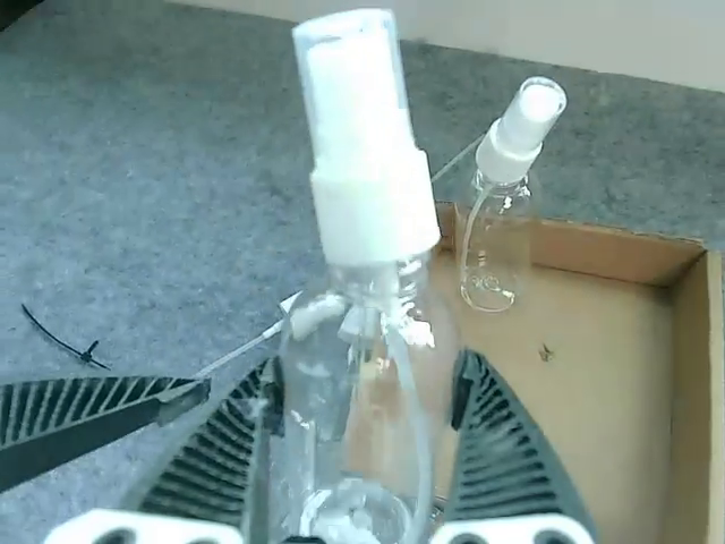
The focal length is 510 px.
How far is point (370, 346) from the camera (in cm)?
10.5
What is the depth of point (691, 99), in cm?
36.7
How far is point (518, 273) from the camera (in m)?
0.294
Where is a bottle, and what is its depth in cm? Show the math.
Position in the image: (496, 204)
Endpoints: (469, 184), (536, 199)
Apparent span = sqrt((536 - 469)^2 + (199 - 184)^2) = 69 px
Real span: about 3.2 cm
Distance = focal length * real span / apparent span = 510 * 3.2 / 69 = 23.7 cm
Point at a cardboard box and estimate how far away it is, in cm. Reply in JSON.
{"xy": [623, 306], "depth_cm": 28.9}
